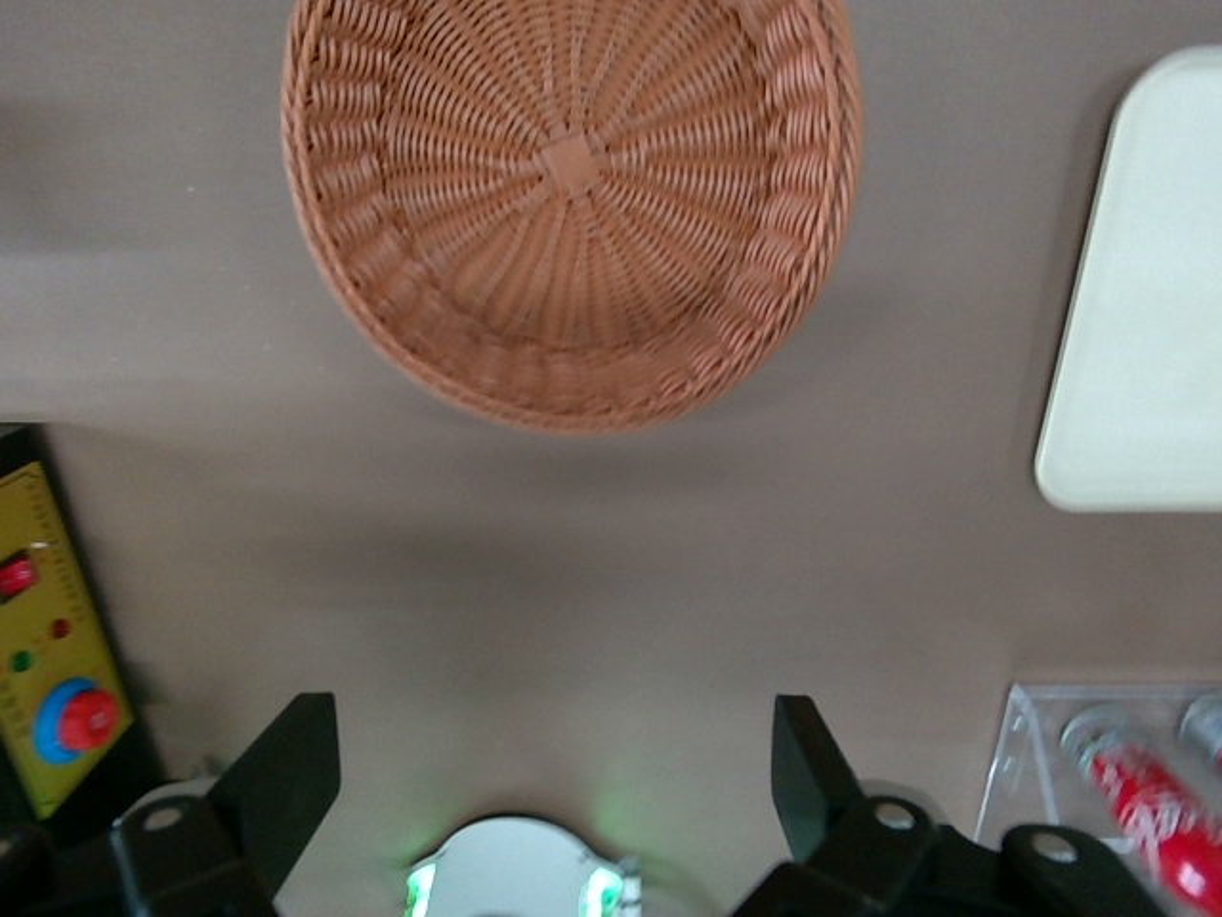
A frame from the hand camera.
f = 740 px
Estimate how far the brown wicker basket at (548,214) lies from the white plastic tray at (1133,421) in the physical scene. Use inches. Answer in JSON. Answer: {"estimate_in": 15.5}
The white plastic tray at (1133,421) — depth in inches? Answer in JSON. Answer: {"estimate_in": 18.7}
